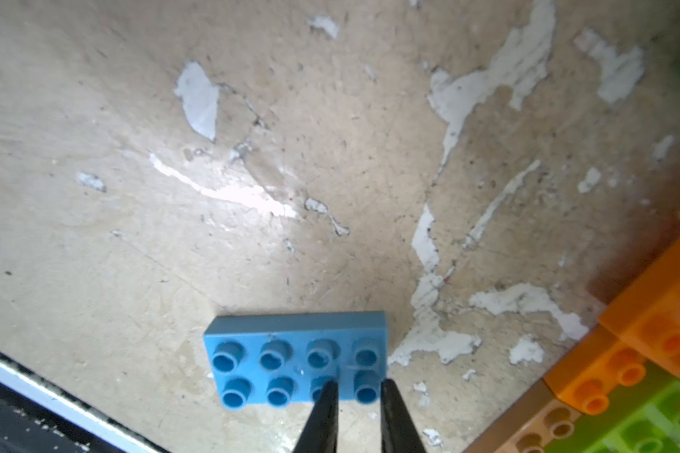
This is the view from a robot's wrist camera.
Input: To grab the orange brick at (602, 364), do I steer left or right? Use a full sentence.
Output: In this image, the orange brick at (602, 364) sits on the gripper's right.
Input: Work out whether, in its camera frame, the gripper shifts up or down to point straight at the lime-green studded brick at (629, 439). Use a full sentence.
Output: In the camera picture, the vertical way to aim at the lime-green studded brick at (629, 439) is down.
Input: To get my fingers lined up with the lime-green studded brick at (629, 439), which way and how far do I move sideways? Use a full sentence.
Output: Relative to the jaws, the side-to-side position of the lime-green studded brick at (629, 439) is 9.9 cm right.
